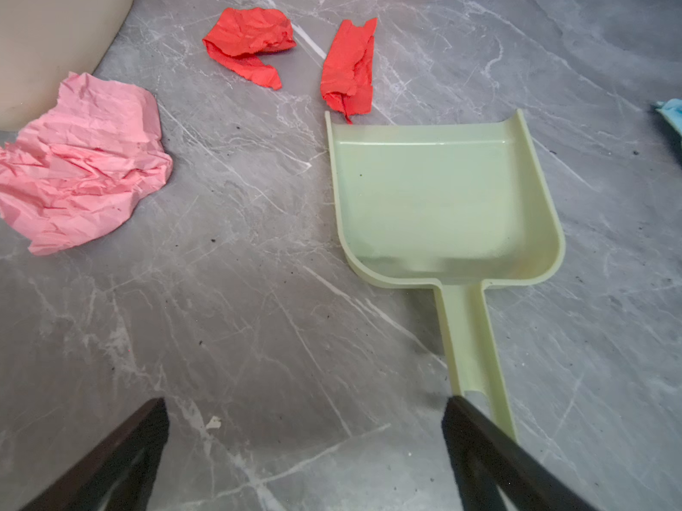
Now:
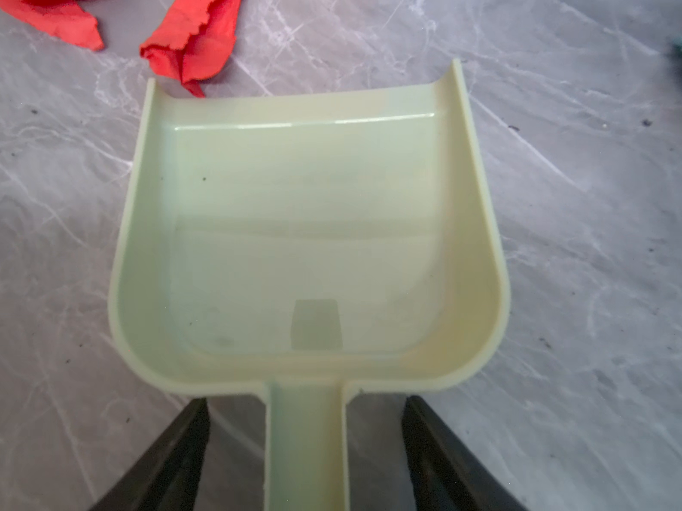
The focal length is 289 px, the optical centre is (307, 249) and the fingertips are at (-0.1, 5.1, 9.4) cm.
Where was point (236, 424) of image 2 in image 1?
[395, 319]
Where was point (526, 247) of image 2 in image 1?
[564, 224]
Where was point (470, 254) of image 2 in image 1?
[537, 221]
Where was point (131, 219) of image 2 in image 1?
[338, 192]
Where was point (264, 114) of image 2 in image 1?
[395, 136]
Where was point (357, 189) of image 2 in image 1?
[460, 184]
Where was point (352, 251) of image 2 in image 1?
[460, 219]
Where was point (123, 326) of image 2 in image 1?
[350, 249]
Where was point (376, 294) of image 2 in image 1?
[477, 245]
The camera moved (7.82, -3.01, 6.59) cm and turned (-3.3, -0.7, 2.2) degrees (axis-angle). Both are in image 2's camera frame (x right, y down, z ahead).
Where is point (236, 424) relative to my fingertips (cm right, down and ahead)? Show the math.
Same point in image 1: (395, 319)
Lens distortion: small
With the camera's turn undone = (395, 319) rotated by (3.3, 0.7, -2.2) degrees = (400, 298)
Shift in x = 400 - 236 = 164 px
Pixels from centre = 400 - 307 = 93 px
Depth = (focal length * move right - pixels from centre * move ahead) / shift = (289 * 7.82 - 93 * 6.59) / 164 = (2259.98 - 612.87) / 164 = 1647.11 / 164 = 10.0 cm
Right of the camera: about -2.5 cm
Down from the camera: about 5.6 cm
From the fingertips = (right, down, depth) - fingertips = (-2.5, 5.6, 10.0) - (-0.1, 5.1, 9.4) = (-2.4, 0.5, 0.6) cm
Is that point where the fingertips would close? maybe
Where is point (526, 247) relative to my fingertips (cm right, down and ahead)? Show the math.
Same point in image 1: (564, 224)
Lens distortion: small
With the camera's turn undone = (564, 224) rotated by (3.3, 0.7, -2.2) degrees = (571, 197)
Shift in y = 197 - 247 = -50 px
Pixels from centre = 197 - 249 = -52 px
Depth = (focal length * move down - pixels from centre * move ahead) / shift = (289 * (-3.01) - (-52) * 6.59) / (-50) = (-869.89 - (-342.68)) / (-50) = -527.21 / (-50) = 10.5 cm
Right of the camera = (x - centre x) * depth / focal length = (526 - 307) * 10.5 / 289 = 8.0 cm
Down from the camera = (y - centre y) * depth / focal length = (247 - 249) * 10.5 / 289 = -0.1 cm
From the fingertips = (right, down, depth) - fingertips = (8.0, -0.1, 10.5) - (-0.1, 5.1, 9.4) = (8.1, -5.2, 1.1) cm
Is that point where the fingertips would close? no
